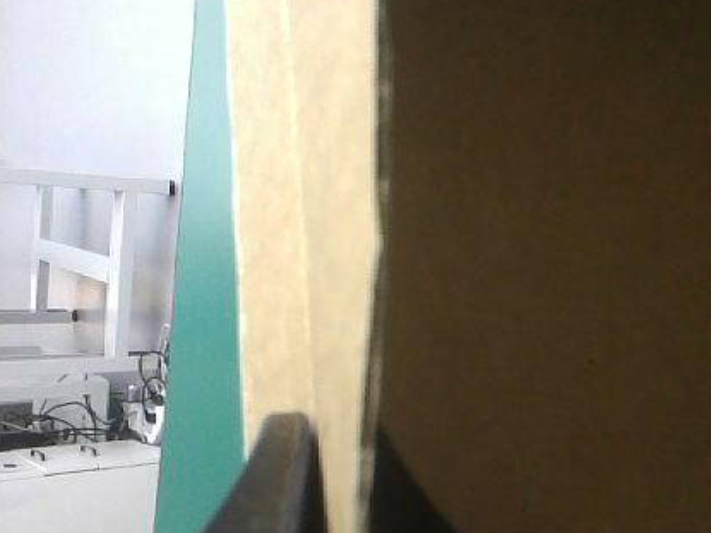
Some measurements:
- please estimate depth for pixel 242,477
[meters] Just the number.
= 0.10
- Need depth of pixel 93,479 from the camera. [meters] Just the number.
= 2.15
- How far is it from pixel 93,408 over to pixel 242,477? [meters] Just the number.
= 2.75
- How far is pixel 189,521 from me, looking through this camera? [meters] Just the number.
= 0.53
